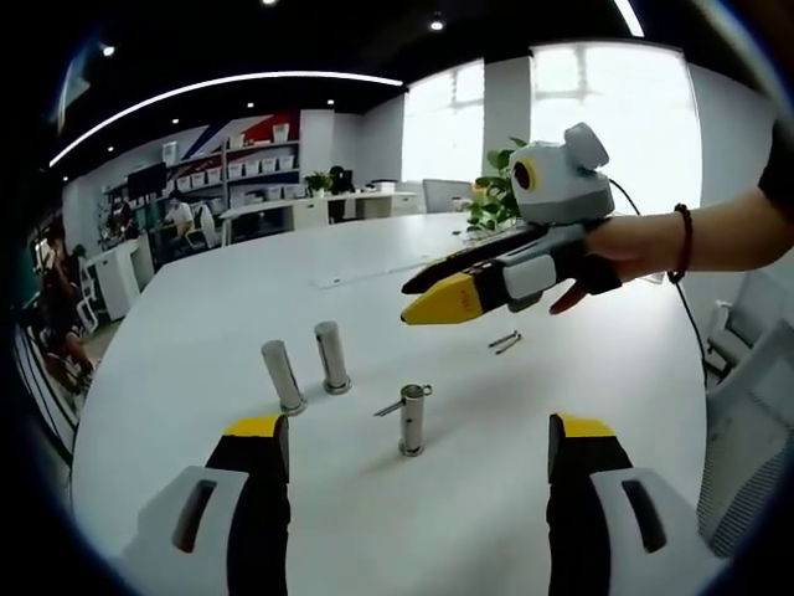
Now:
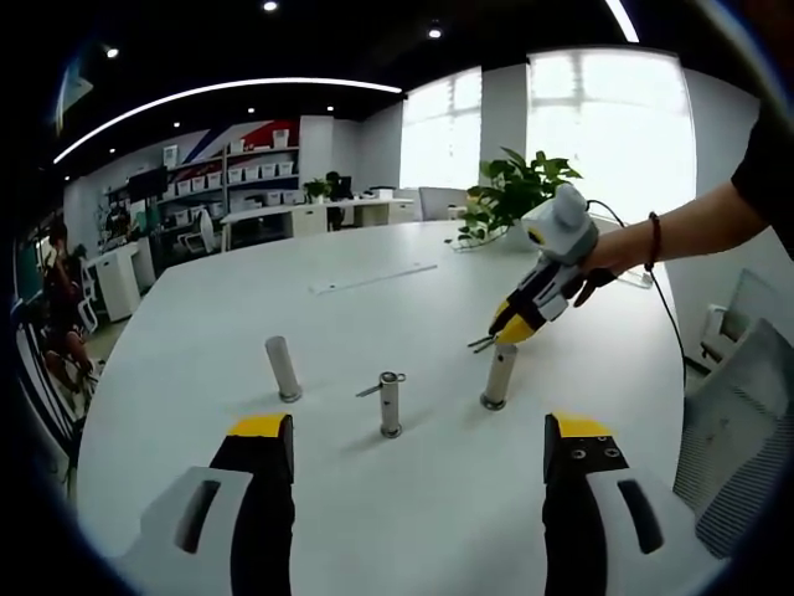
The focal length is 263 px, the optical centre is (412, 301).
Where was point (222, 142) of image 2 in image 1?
[221, 137]
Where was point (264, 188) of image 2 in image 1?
[265, 182]
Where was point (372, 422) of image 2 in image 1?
[388, 437]
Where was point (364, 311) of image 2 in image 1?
[371, 307]
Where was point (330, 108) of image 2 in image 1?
[331, 102]
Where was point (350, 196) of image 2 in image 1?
[351, 190]
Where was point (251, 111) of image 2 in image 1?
[250, 105]
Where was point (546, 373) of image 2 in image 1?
[571, 374]
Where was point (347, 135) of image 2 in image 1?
[349, 129]
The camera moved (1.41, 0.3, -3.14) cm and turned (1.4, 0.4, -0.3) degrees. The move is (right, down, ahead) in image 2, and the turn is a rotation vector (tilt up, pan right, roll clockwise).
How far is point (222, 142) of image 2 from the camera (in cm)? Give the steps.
Same point in image 1: (221, 137)
Lens distortion: too large to triangulate
Depth: about 344.6 cm
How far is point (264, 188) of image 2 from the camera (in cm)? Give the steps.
Same point in image 1: (265, 182)
Lens distortion: too large to triangulate
Depth: about 415.3 cm
